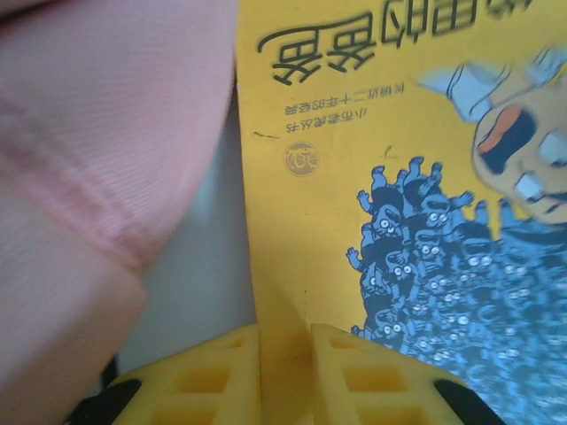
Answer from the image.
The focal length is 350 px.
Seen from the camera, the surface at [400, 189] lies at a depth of ten centimetres.
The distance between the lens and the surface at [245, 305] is ten centimetres.
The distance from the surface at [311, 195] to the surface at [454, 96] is five centimetres.
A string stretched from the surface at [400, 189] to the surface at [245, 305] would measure five centimetres.
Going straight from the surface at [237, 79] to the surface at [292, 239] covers five centimetres.
